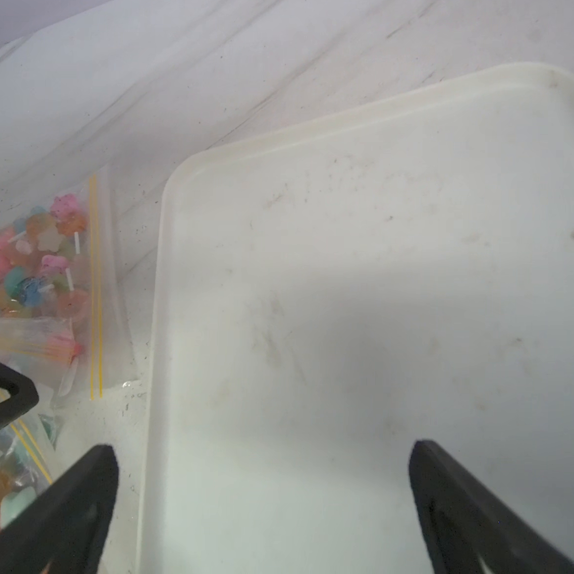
(1) In the approach direction, what's the distance between the fingertips and the white tray at pixel (x=355, y=290)? Reply in plain English.
Solution: Roughly 108 mm ahead of the tips.
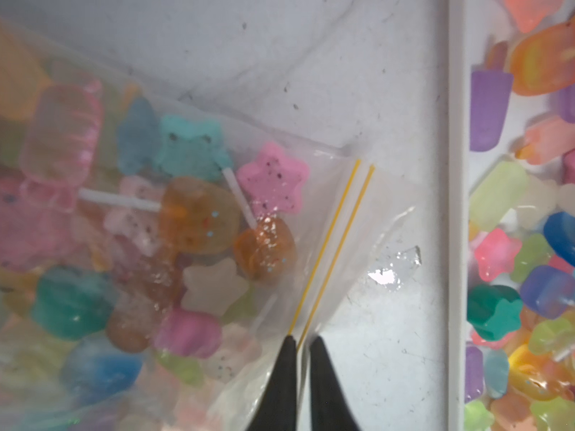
(2) In the approach direction, what's the distance between the fingertips and the tray at pixel (x=456, y=224)? Reply in plain English.
Solution: Roughly 24 mm ahead of the tips.
